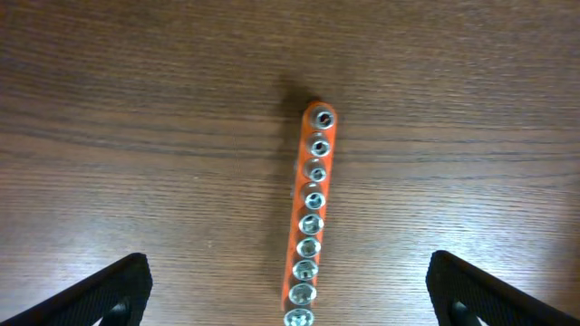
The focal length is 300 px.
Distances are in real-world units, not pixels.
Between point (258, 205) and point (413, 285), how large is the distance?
110 millimetres

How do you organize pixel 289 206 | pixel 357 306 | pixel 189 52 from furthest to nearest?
pixel 357 306
pixel 289 206
pixel 189 52

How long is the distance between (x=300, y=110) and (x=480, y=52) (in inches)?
3.77

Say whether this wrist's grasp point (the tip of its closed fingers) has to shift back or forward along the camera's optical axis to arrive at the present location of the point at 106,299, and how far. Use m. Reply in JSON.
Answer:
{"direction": "back", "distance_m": 0.022}

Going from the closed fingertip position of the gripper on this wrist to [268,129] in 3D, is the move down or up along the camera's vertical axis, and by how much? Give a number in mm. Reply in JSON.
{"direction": "up", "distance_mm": 51}

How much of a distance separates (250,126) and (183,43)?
0.05 meters

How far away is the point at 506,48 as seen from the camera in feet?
0.48

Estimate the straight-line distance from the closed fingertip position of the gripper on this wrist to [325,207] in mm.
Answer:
60

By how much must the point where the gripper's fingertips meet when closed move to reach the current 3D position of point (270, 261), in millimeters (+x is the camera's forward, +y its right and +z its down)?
(75, -11, 23)

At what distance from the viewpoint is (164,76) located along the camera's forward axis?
14.0 centimetres

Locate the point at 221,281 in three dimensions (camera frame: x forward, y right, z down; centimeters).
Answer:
(17.2, -4.1, 6.9)

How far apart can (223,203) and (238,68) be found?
7.1 cm

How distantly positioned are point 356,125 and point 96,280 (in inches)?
4.91

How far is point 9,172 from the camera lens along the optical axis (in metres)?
0.15

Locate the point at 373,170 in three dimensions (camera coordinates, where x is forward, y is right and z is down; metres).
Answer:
(0.160, 0.045, 0.004)

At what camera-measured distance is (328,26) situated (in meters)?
0.14

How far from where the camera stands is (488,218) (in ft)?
0.56

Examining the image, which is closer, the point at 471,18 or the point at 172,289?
the point at 471,18

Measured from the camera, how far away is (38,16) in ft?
0.43

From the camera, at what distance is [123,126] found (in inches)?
5.71

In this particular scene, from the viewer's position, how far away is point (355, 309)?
0.18m

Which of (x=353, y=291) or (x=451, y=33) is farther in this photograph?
(x=353, y=291)

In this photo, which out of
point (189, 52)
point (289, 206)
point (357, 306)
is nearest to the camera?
point (189, 52)

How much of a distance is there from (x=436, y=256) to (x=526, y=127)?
11.8cm

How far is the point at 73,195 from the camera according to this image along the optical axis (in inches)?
6.01

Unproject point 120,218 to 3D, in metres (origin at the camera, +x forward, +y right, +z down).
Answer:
(0.157, -0.092, 0.030)

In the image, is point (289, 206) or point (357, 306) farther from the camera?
point (357, 306)
